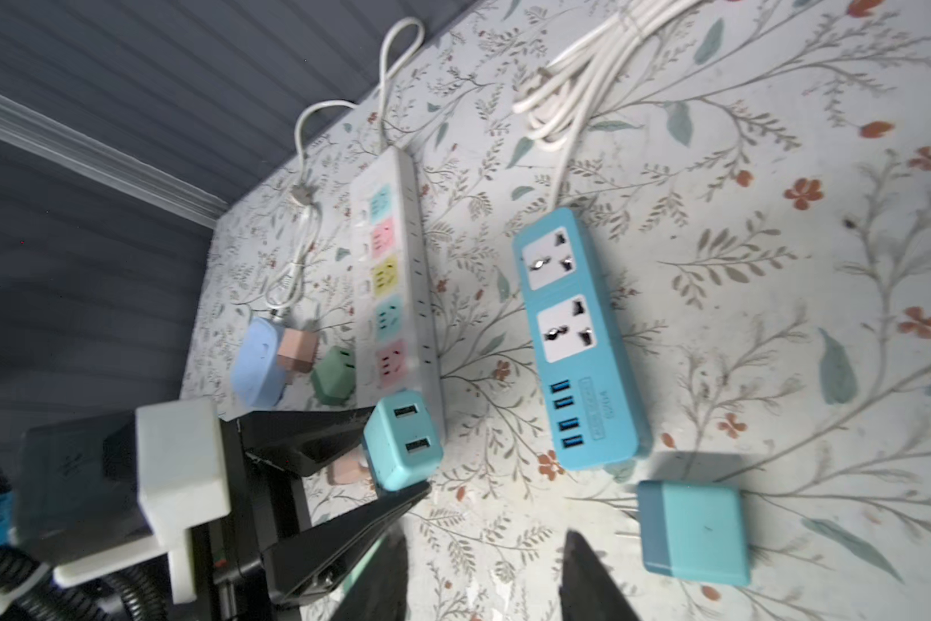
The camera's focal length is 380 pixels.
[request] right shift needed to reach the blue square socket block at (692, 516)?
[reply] yes
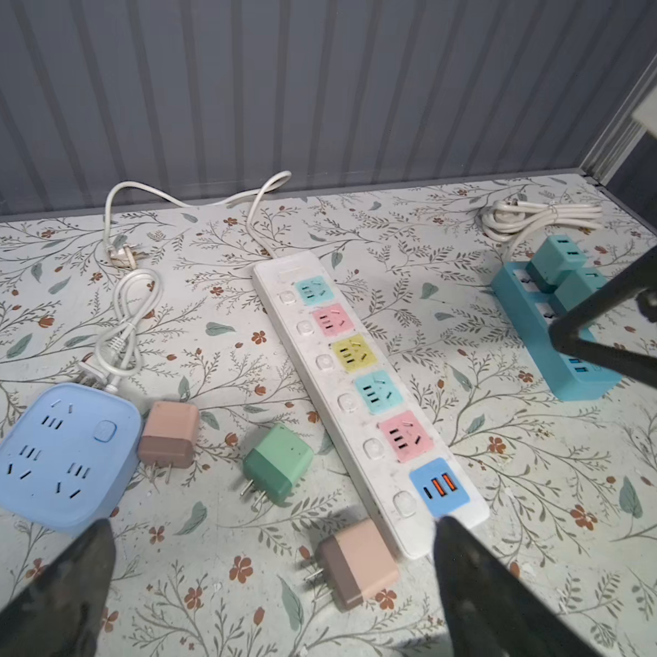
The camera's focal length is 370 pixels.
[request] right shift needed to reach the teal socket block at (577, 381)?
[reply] yes
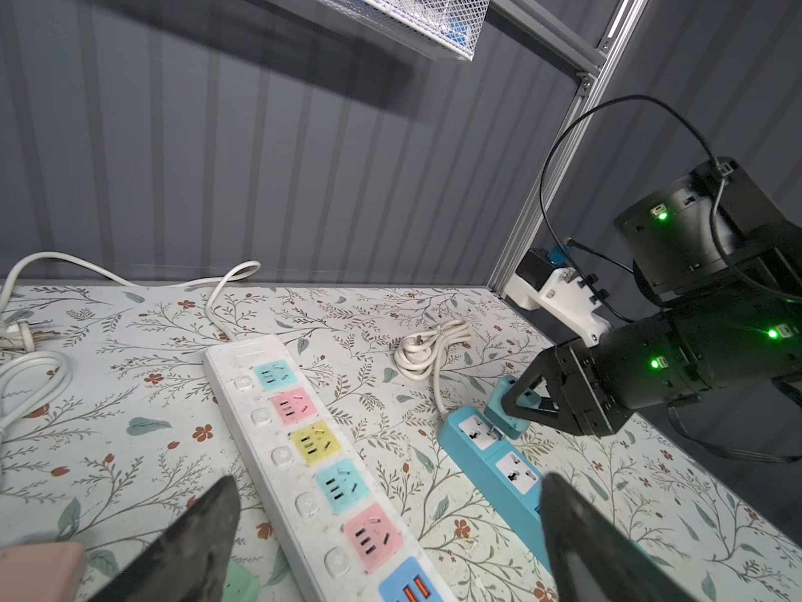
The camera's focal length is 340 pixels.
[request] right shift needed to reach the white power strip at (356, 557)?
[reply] no
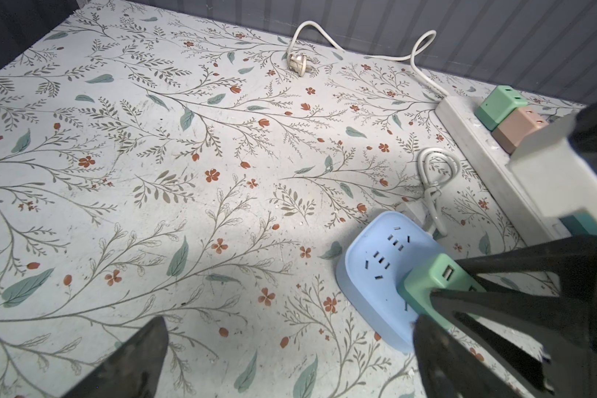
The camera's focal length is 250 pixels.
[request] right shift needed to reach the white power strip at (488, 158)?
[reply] yes
